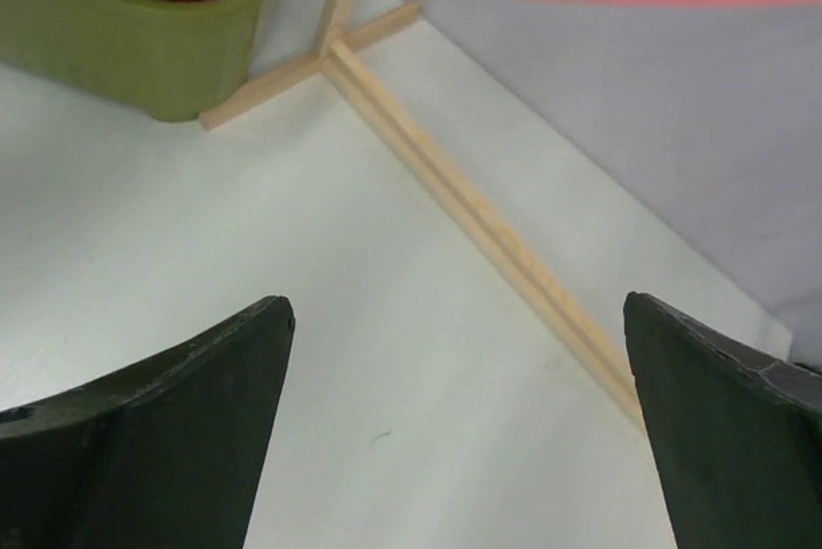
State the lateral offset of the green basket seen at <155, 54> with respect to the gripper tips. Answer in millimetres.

201 to the left

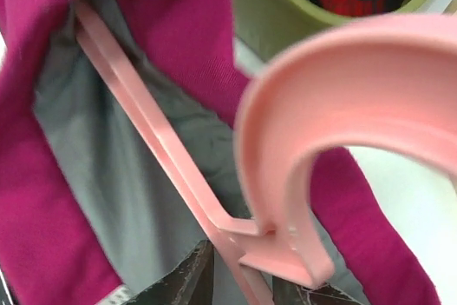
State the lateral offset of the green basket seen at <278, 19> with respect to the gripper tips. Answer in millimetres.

35 to the right

